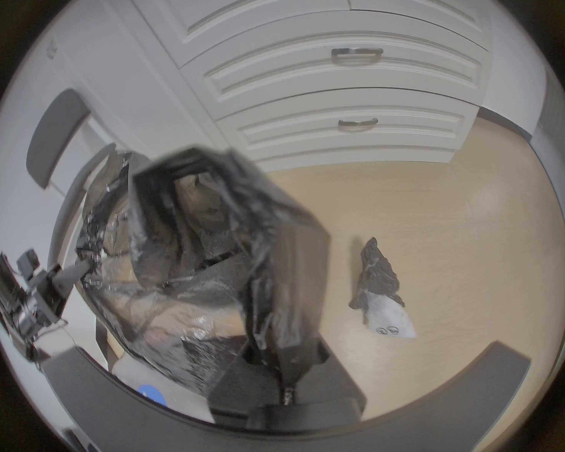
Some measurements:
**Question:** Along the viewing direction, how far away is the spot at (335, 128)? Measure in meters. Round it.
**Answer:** 0.37

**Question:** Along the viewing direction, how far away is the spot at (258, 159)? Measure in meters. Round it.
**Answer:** 0.51

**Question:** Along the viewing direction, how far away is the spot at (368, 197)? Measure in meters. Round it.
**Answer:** 0.42

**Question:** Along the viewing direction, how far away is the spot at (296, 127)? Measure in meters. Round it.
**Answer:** 0.39

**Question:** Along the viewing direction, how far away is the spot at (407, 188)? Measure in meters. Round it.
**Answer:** 0.39

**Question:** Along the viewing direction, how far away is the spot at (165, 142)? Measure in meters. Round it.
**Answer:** 0.43

